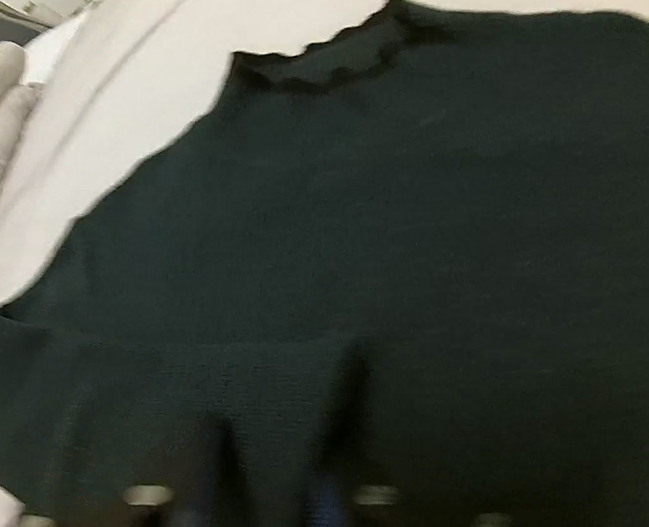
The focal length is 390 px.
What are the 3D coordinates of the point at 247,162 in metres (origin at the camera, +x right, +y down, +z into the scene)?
(-0.036, -0.050, 0.184)

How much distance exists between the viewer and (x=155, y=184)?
0.216 meters

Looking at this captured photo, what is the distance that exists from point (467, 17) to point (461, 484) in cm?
19.9

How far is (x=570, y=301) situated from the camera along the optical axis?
95mm

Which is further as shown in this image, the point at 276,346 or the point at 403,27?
the point at 403,27

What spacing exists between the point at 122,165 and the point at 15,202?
326 mm

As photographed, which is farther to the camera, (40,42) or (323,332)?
(40,42)

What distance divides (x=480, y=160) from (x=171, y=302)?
139 millimetres

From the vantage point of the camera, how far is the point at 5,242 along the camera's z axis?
15.38 inches

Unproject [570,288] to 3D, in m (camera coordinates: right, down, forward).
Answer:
(0.072, 0.004, 0.097)

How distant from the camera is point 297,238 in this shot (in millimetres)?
148

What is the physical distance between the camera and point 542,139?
11.8 cm

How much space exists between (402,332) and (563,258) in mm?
55

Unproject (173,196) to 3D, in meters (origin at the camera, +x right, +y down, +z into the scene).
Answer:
(-0.081, -0.038, 0.201)

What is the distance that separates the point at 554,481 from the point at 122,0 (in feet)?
3.367

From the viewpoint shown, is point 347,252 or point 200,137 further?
point 200,137

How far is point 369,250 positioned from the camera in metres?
0.131

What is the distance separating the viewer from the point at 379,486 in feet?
0.245

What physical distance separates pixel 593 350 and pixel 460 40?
14.3cm

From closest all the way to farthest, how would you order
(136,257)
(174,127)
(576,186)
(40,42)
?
(576,186) → (136,257) → (174,127) → (40,42)

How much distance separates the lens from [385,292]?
12.1 centimetres

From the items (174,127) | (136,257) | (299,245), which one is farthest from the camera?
(174,127)

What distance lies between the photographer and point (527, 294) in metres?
0.102
